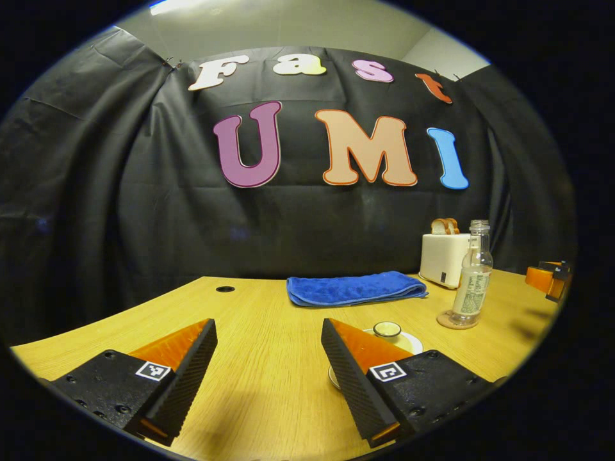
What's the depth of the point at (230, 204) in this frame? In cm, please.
68.4 centimetres
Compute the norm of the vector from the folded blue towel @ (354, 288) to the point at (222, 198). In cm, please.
54.7 centimetres
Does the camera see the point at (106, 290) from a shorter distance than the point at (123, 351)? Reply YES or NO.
NO
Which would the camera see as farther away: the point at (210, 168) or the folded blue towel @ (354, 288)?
the point at (210, 168)
